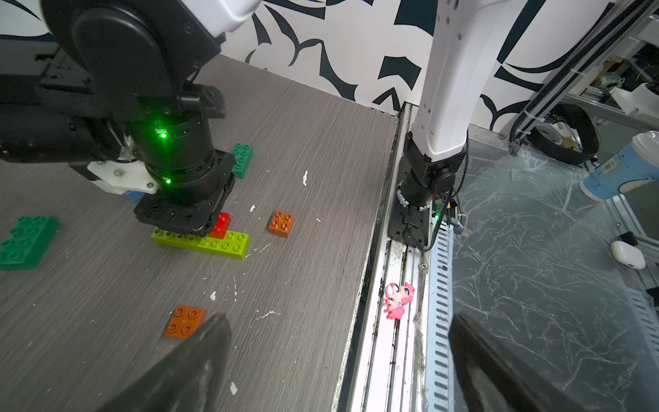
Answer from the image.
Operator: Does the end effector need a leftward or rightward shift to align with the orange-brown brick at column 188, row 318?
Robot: To reach the orange-brown brick at column 188, row 318, the hand has to go left.
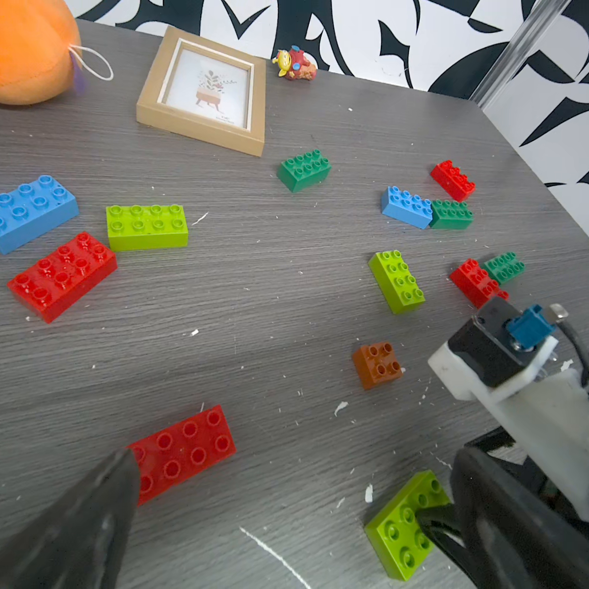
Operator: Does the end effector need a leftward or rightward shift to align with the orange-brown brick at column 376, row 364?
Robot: To reach the orange-brown brick at column 376, row 364, the hand has to go right.
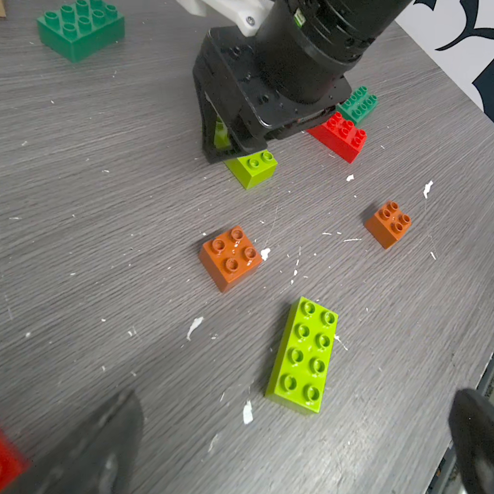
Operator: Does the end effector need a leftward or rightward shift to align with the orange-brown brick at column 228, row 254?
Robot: To reach the orange-brown brick at column 228, row 254, the hand has to go left.
